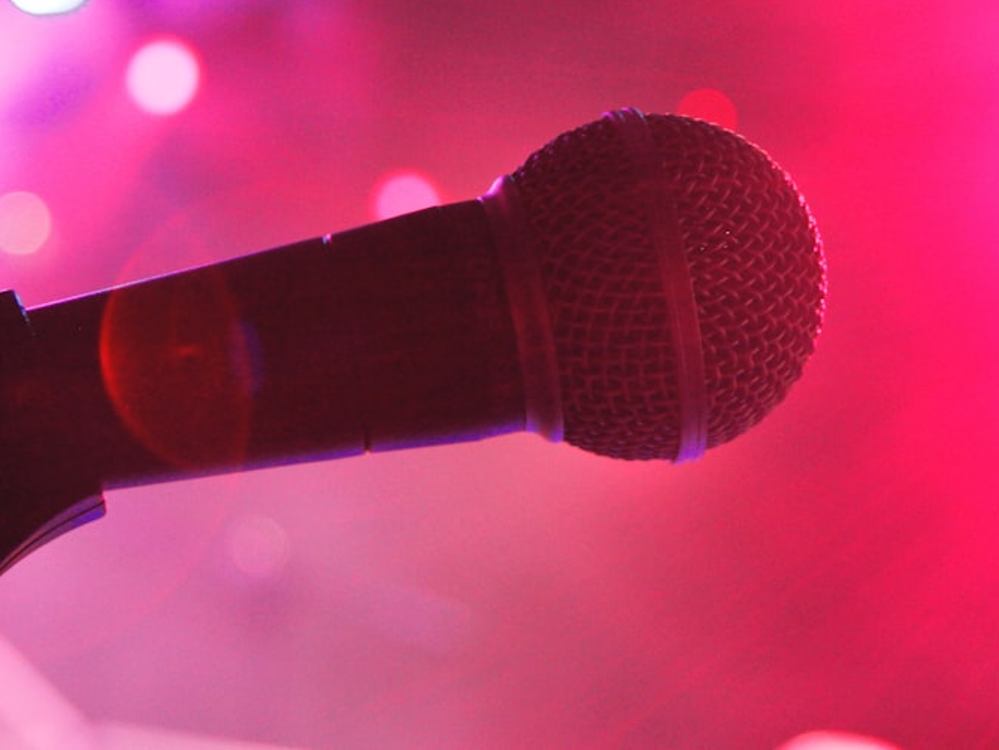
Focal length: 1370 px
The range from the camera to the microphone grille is 20 cm.
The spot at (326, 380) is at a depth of 19 cm.
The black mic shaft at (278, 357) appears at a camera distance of 19 cm.
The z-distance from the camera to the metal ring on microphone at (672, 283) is 20 cm.
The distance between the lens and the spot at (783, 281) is 21 cm.
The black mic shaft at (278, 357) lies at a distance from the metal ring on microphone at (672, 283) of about 6 cm.
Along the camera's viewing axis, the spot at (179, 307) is 19 cm out.
